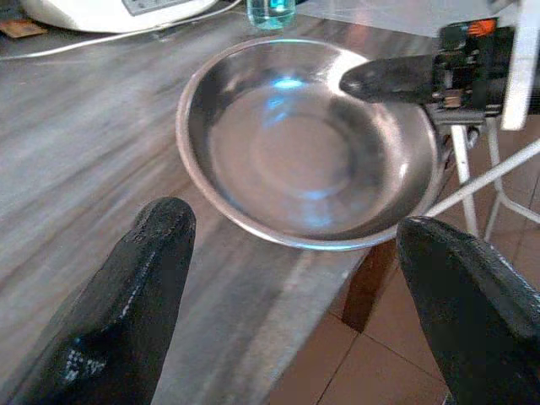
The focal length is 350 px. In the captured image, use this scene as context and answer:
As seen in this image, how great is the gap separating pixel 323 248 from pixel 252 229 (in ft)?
0.12

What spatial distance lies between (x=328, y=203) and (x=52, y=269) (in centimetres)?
16.1

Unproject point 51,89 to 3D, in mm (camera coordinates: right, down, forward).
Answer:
(-217, -110, 334)

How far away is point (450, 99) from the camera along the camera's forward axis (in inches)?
8.20

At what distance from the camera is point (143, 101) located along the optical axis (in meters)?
0.31

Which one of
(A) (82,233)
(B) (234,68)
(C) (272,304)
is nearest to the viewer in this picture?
(C) (272,304)

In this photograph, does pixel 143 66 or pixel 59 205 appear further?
pixel 143 66

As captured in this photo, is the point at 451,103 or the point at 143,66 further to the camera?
the point at 143,66

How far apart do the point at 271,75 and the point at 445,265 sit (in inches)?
8.92

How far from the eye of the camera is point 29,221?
20.9cm

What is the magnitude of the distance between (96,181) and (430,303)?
22.2cm

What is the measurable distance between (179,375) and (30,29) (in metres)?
0.51

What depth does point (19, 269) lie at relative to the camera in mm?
185

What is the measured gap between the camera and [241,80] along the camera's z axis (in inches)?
10.30

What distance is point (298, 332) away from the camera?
16.1cm

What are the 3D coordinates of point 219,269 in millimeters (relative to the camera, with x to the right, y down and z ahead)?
(-28, 37, 184)

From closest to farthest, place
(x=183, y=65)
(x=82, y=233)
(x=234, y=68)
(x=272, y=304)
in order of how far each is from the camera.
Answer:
1. (x=272, y=304)
2. (x=82, y=233)
3. (x=234, y=68)
4. (x=183, y=65)

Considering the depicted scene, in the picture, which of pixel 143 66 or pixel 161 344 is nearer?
pixel 161 344

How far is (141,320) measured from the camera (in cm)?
6.4

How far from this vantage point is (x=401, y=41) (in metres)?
0.41

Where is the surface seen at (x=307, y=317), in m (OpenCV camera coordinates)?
(0.017, 0.057, 0.166)

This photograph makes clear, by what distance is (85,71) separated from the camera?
36.1cm
